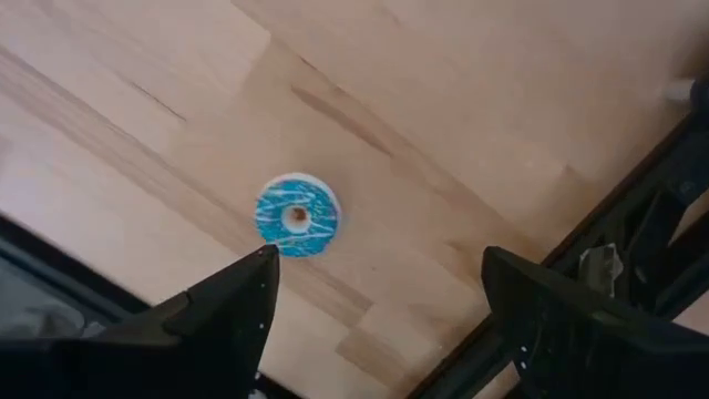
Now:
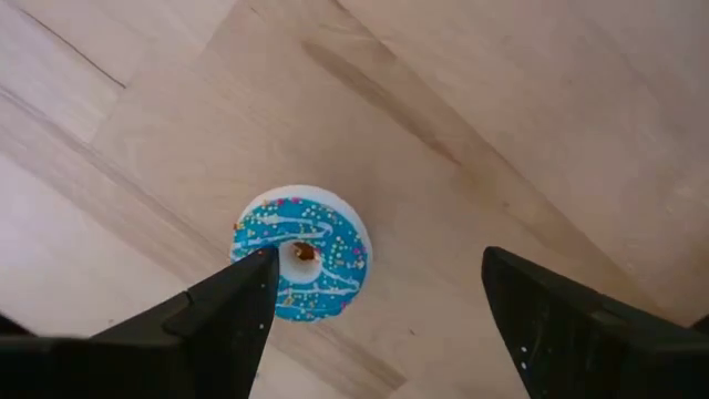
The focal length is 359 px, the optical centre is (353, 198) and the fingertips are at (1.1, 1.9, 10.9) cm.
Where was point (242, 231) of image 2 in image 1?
[261, 201]
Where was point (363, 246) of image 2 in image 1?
[335, 206]
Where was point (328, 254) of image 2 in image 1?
[313, 212]
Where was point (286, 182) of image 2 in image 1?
[287, 171]
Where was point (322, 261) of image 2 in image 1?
[310, 216]
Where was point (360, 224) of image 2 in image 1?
[332, 193]
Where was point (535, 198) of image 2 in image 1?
[441, 173]
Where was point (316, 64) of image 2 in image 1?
[300, 101]
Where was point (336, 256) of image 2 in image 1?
[318, 213]
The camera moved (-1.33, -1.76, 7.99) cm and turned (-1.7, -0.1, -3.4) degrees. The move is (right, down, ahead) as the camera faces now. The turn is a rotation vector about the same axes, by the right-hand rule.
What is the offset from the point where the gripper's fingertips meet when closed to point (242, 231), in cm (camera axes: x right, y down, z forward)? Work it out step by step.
In image 1: (261, 201)
Lens distortion: small
Corrected for the turn = (261, 201) rotated by (1.7, 0.1, 3.4) degrees = (262, 185)
Shift in y = 185 − 231 = -46 px
Pixels from centre = 185 − 198 = -13 px
Depth = (focal length × move down − pixels from centre × move ahead) / shift = (359 × (-1.76) − (-13) × 7.99) / (-46) = (-631.84 − (-103.87)) / (-46) = -527.97 / (-46) = 11.5 cm
Right of the camera = (x − centre x) × depth / focal length = (242 − 353) × 11.5 / 359 = -3.6 cm
Down from the camera = (y − centre y) × depth / focal length = (231 − 198) × 11.5 / 359 = 1.1 cm
Offset = (right, down, depth) − fingertips = (-3.6, 1.1, 11.5) − (1.1, 1.9, 10.9) = (-4.7, -0.8, 0.6) cm
Between the fingers? maybe
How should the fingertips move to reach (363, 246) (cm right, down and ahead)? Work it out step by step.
In image 1: (335, 206)
Lens distortion: small
Corrected for the turn = (335, 206) rotated by (1.7, 0.1, 3.4) degrees = (336, 194)
Shift in y = 194 − 246 = -52 px
Pixels from centre = 194 − 198 = -4 px
Depth = (focal length × move down − pixels from centre × move ahead) / shift = (359 × (-1.76) − (-4) × 7.99) / (-52) = (-631.84 − (-31.96)) / (-52) = -599.88 / (-52) = 11.5 cm
Right of the camera = (x − centre x) × depth / focal length = (363 − 353) × 11.5 / 359 = 0.3 cm
Down from the camera = (y − centre y) × depth / focal length = (246 − 198) × 11.5 / 359 = 1.5 cm
Offset = (right, down, depth) − fingertips = (0.3, 1.5, 11.5) − (1.1, 1.9, 10.9) = (-0.8, -0.4, 0.6) cm
Between the fingers? maybe
